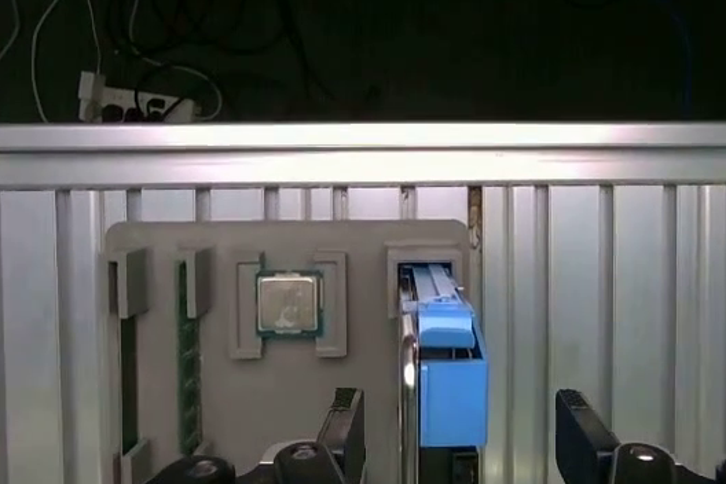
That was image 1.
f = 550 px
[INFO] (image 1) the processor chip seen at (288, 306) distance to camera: 296 mm
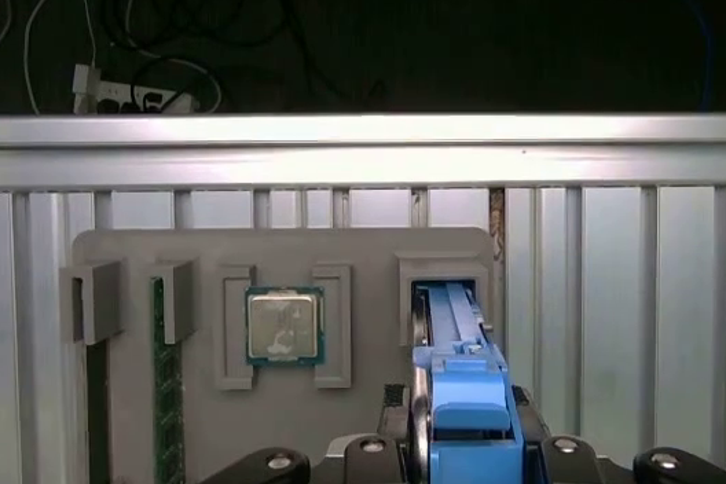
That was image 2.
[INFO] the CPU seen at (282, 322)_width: 36 mm
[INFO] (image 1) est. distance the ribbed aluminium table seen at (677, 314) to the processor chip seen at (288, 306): 231 mm
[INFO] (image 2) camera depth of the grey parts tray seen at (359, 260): 266 mm
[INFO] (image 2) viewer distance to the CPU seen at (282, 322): 254 mm
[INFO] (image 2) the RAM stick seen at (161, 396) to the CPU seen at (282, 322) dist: 62 mm
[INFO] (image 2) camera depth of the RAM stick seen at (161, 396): 244 mm
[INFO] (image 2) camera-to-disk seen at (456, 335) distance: 169 mm
